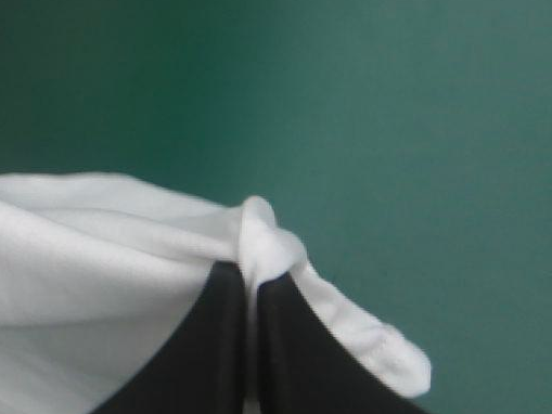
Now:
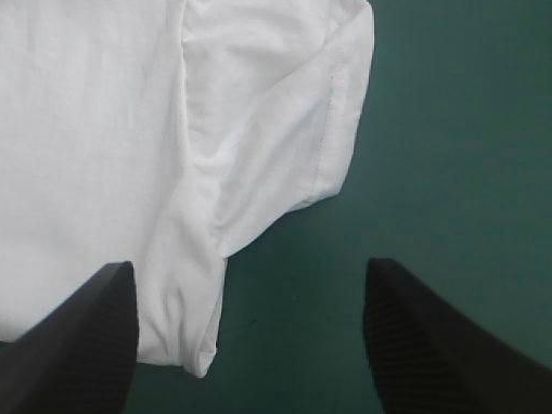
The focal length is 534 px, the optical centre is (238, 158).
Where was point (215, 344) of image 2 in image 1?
out of view
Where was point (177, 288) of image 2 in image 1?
out of view
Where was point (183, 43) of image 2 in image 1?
hidden
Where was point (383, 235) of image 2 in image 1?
out of view
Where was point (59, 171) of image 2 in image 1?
hidden
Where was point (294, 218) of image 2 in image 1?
out of view
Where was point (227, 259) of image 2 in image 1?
out of view
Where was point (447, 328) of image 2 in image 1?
on the gripper
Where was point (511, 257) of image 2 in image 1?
out of view
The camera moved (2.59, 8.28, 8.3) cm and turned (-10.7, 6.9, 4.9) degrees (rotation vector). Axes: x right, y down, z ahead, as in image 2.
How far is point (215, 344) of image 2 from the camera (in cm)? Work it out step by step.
In image 1: out of view, so can't triangulate
Depth ≈ 29.3 cm
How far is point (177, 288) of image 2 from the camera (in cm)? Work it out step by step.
In image 1: out of view, so can't triangulate
Depth ≈ 27.8 cm
